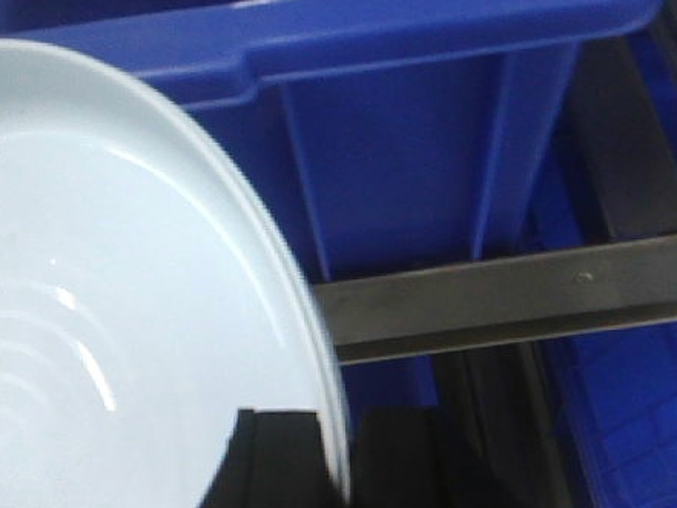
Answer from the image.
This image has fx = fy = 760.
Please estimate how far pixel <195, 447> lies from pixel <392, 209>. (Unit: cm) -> 16.8 cm
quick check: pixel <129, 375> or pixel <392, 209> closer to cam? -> pixel <129, 375>
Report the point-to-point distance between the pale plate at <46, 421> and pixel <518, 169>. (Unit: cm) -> 18.4 cm
